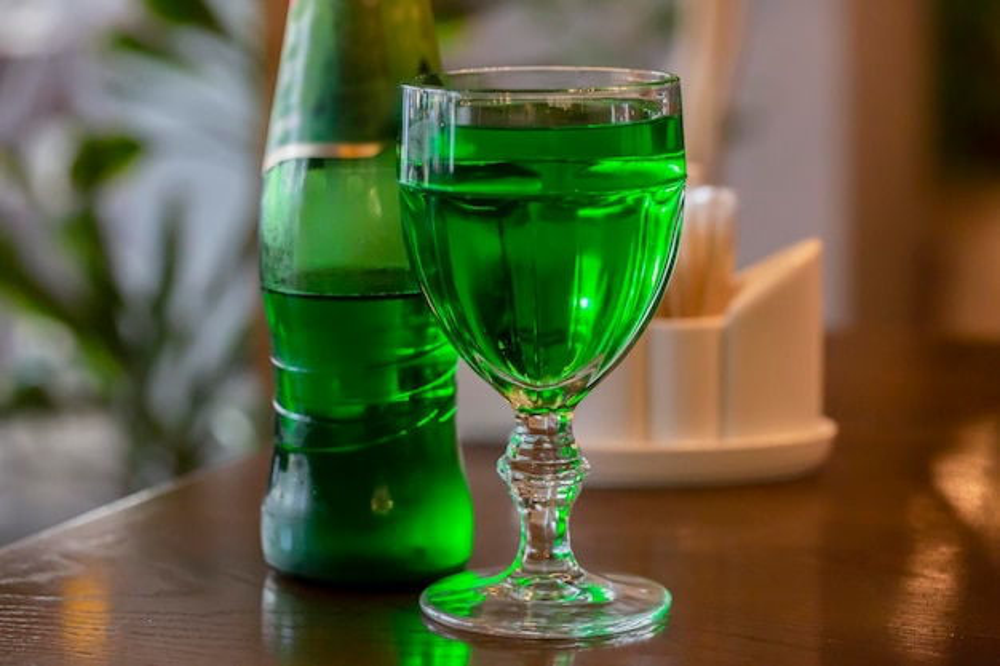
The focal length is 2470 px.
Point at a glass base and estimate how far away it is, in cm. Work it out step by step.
Pixel: (545, 604)
Edge pixels: (420, 604), (670, 604)
Span in pixels = 670 - 420 = 250 px
Real span: about 7.4 cm
Distance = focal length * real span / span in pixels = 2470 * 7.4 / 250 = 73.1 cm
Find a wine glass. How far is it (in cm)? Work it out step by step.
Pixel: (543, 297)
Edge pixels: (539, 67), (543, 638)
Span in pixels = sqrt((543 - 539)^2 + (638 - 67)^2) = 571 px
Real span: about 16.3 cm
Distance = focal length * real span / span in pixels = 2470 * 16.3 / 571 = 70.5 cm
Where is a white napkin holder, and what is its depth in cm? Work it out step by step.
Pixel: (702, 390)
Edge pixels: (468, 441), (820, 348)
Span in pixels = sqrt((820 - 468)^2 + (441 - 348)^2) = 364 px
Real span: about 13.8 cm
Distance = focal length * real span / span in pixels = 2470 * 13.8 / 364 = 93.6 cm
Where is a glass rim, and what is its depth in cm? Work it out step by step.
Pixel: (585, 88)
Edge pixels: (403, 82), (678, 79)
Span in pixels = sqrt((678 - 403)^2 + (82 - 79)^2) = 275 px
Real span: about 8.1 cm
Distance = focal length * real span / span in pixels = 2470 * 8.1 / 275 = 72.8 cm
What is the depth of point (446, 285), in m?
0.709
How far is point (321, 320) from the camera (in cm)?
76.4
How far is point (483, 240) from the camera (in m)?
0.698
